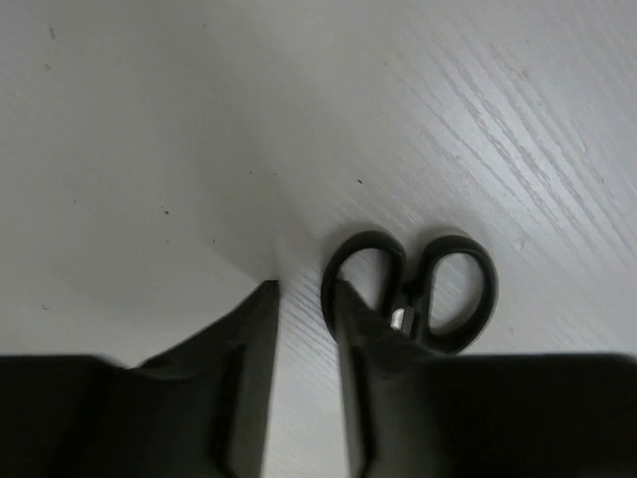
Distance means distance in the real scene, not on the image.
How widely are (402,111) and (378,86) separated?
0.035 ft

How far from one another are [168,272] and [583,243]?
0.152 meters

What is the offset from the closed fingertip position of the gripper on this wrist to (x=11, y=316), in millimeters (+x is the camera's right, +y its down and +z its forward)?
(-122, 13, 9)

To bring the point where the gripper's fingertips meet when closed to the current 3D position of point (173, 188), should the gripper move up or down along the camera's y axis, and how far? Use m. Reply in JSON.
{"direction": "up", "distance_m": 0.035}

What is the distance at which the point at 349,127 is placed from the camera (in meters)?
0.123

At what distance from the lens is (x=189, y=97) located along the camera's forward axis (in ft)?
0.393

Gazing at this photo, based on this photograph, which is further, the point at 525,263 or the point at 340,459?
the point at 340,459

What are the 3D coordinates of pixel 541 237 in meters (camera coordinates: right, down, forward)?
(0.078, -0.003, 0.137)

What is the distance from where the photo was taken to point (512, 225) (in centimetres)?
13.6

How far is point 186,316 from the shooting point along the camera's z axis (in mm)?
156

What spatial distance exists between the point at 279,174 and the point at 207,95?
3.3 centimetres

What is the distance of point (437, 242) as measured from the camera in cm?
13.8

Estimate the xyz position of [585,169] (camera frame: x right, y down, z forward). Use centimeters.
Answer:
(8.7, -2.5, 12.6)

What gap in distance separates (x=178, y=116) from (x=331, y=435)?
0.504 feet

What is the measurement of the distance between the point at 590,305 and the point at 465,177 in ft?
0.247

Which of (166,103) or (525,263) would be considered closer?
(166,103)

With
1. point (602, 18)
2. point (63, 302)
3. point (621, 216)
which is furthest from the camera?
point (63, 302)

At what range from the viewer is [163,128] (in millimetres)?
124

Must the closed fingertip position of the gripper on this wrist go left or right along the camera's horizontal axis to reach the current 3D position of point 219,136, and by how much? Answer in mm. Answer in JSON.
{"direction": "left", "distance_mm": 27}

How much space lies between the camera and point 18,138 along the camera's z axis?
127mm

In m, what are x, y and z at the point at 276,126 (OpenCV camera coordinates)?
(-0.014, -0.037, 0.123)

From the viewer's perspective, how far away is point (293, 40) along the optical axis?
112 millimetres

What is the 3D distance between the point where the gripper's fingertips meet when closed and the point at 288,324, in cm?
1.9

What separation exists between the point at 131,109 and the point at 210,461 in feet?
0.345

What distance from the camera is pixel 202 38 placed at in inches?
4.44

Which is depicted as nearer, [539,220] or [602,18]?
[602,18]

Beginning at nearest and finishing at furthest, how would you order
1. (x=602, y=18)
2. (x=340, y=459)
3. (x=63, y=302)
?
(x=602, y=18) → (x=63, y=302) → (x=340, y=459)
